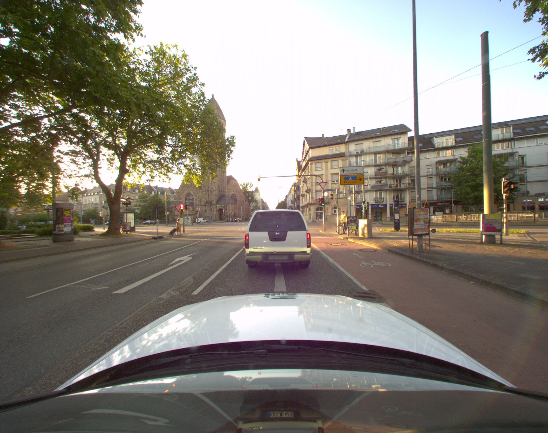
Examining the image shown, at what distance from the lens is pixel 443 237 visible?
10.4m

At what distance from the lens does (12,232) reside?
68.1 ft

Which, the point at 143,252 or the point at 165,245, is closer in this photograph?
the point at 143,252

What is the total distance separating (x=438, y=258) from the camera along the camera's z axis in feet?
19.7

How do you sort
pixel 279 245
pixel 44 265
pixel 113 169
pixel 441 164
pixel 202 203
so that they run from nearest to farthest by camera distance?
pixel 279 245
pixel 44 265
pixel 113 169
pixel 441 164
pixel 202 203

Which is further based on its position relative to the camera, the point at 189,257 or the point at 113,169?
the point at 113,169

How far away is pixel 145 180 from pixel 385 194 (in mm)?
45014

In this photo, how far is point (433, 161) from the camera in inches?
1760

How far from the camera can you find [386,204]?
45.4 meters

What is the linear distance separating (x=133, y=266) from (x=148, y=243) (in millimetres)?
8367

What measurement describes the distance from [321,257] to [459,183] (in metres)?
46.4

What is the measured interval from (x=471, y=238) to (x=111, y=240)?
23.0 metres

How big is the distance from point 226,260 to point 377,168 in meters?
46.8

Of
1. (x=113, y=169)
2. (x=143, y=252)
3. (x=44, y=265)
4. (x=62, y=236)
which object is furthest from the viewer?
(x=113, y=169)

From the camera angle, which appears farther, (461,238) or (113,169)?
(113,169)

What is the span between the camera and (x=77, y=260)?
8872 millimetres

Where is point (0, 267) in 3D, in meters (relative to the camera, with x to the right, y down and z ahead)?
(-10.62, 1.98, 7.86)

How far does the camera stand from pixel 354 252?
26.7 ft

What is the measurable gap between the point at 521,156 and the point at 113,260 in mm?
63152

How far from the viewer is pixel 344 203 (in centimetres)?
4810

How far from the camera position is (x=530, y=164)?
3859 cm

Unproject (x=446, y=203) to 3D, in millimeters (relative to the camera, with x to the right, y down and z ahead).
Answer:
(35807, -2402, 43446)

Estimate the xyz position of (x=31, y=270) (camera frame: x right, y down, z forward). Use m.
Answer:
(-8.60, 1.92, 7.17)
